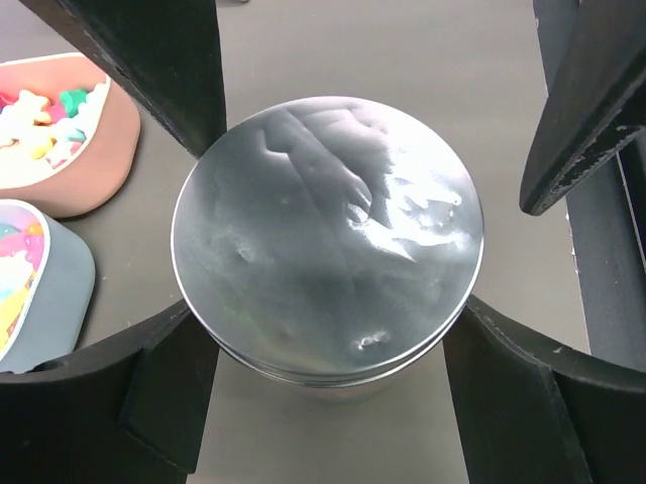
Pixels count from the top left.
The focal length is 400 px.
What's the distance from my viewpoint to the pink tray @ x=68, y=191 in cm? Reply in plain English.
Maybe 22.3 centimeters.
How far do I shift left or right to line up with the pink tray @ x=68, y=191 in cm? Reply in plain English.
Approximately 15.1 centimeters left.
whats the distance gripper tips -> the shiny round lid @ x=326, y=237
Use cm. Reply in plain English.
5.6 centimeters.
